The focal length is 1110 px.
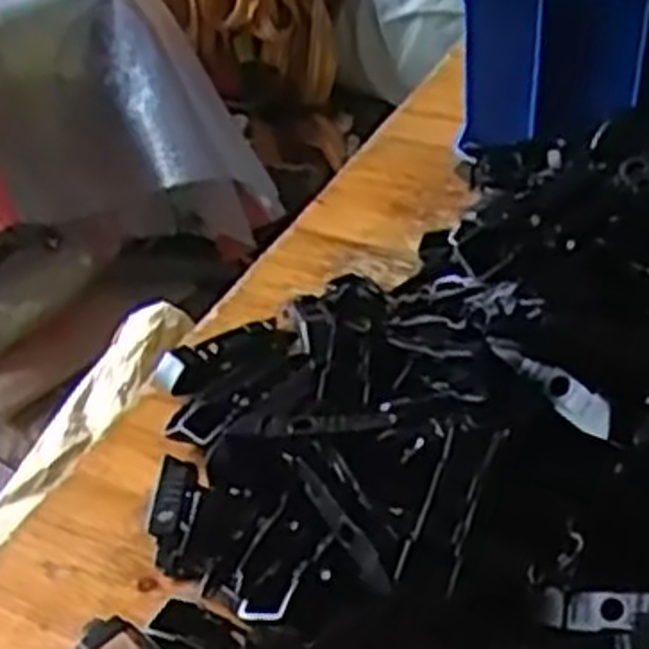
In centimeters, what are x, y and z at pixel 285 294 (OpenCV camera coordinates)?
(-1.9, -1.5, 55.0)

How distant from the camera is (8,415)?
4.676 ft

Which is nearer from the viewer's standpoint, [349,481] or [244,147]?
[349,481]

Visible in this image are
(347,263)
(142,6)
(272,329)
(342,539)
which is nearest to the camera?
(342,539)

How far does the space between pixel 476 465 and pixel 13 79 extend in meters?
1.148

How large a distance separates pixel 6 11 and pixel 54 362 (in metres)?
0.447

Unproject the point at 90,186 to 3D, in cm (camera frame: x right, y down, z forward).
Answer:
(-30.9, -18.1, 146.5)

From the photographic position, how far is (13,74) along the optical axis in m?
1.381

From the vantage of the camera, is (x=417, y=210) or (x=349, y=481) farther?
(x=417, y=210)

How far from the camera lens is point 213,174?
1.462m

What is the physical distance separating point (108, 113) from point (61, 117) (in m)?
0.063

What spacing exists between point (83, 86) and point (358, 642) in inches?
46.78

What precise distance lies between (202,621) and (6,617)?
0.076 m

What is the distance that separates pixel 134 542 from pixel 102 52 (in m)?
1.113

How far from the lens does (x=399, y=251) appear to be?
57.4 cm

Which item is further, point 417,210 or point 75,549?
point 417,210

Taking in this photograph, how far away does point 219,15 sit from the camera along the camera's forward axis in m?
1.573

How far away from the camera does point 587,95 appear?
0.577 m

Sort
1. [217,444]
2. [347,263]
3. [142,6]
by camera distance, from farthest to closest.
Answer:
1. [142,6]
2. [347,263]
3. [217,444]

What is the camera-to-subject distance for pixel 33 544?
0.426 metres

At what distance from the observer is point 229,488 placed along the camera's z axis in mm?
418

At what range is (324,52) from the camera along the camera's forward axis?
158.8cm

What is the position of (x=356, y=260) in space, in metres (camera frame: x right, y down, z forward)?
(0.016, -0.032, 0.569)
